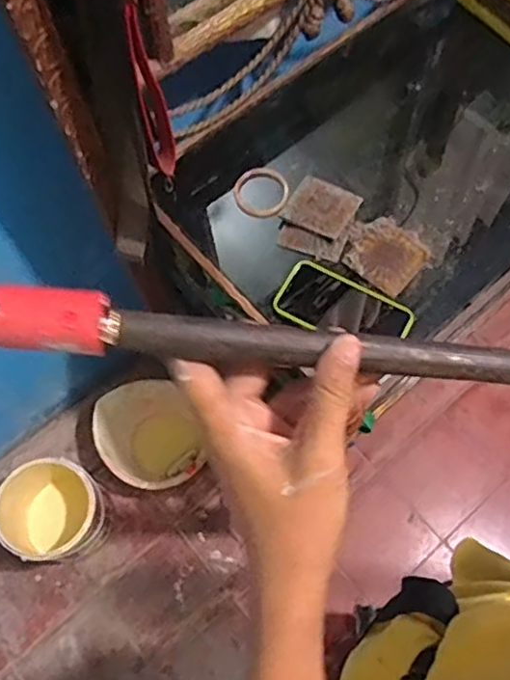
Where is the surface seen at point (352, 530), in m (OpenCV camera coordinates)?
(0.204, 0.393, 1.309)

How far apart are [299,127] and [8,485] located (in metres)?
0.836

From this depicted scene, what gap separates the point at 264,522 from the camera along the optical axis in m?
0.285

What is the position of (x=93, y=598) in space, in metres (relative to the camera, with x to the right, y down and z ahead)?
(-0.310, 0.508, 1.275)

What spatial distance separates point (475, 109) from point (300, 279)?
44.3 centimetres

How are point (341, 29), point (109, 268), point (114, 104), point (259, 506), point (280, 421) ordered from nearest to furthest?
point (259, 506)
point (280, 421)
point (114, 104)
point (341, 29)
point (109, 268)

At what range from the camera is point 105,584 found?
50.41 inches

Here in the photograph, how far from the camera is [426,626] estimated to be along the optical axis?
455mm

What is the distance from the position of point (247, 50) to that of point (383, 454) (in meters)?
0.838

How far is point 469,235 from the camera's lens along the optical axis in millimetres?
809

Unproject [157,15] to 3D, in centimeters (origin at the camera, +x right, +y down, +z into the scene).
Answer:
(-9.7, -33.2, 69.4)

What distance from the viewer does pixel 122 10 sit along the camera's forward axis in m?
0.614

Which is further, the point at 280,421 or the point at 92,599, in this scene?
the point at 92,599

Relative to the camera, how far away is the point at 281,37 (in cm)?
88.3

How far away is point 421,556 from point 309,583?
3.628 ft

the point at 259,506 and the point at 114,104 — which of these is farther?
the point at 114,104

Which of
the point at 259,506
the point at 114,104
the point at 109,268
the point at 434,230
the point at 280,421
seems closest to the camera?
the point at 259,506

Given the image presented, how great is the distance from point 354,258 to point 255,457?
539 millimetres

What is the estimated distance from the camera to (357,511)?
4.314 feet

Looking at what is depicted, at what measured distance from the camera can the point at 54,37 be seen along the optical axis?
62.7cm

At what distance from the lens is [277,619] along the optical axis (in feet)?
0.936

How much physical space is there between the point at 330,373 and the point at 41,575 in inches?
46.52

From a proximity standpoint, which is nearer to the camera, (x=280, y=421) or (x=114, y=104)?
(x=280, y=421)
